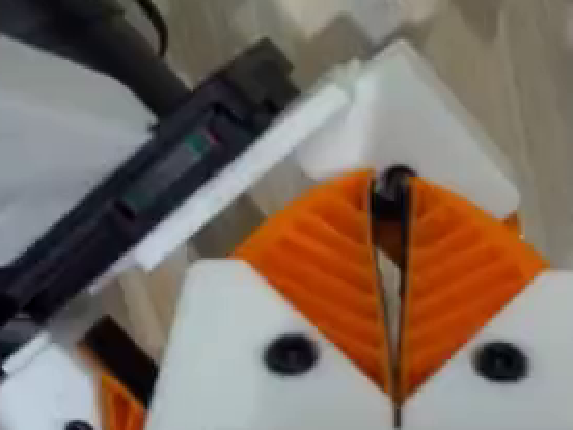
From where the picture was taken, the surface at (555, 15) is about 33.9 centimetres away.
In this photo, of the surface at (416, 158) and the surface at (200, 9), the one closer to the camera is the surface at (416, 158).
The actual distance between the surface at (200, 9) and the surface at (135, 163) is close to 20.8 centimetres.
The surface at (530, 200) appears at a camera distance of 37.0 centimetres.
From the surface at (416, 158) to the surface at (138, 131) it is 7.0 centimetres.
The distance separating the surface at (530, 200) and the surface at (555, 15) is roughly 9.2 centimetres.
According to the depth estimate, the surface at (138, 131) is 18.7 centimetres from the camera.
